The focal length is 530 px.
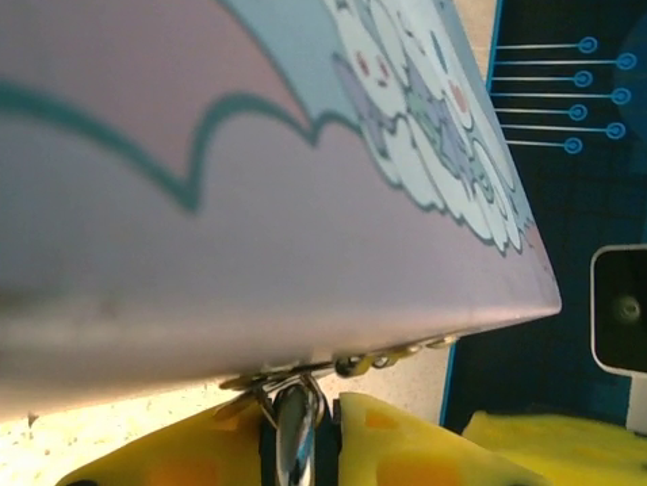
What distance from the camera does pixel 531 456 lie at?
115mm

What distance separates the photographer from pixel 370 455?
0.231 ft

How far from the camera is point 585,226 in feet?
1.982

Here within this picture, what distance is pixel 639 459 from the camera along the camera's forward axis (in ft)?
0.403

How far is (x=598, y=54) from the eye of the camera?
0.591m

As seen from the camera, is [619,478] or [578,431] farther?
[578,431]

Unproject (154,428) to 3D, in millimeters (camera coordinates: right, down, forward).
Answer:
(-63, 70, 196)

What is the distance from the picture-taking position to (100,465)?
0.217ft

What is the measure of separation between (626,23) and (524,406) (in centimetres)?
44.6

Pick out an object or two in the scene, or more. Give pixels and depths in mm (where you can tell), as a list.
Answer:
- padlock (295,440): 66 mm
- short chain (391,359)

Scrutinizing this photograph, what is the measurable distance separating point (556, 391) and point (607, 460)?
0.562 m

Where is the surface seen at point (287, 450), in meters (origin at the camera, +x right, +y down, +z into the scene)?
(-0.004, 0.025, 0.065)

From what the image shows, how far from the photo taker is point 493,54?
625mm

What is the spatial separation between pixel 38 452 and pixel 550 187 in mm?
594

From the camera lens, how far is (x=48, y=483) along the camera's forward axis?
0.157 meters

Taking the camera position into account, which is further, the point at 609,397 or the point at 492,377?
the point at 492,377

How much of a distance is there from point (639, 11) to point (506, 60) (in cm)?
13.8
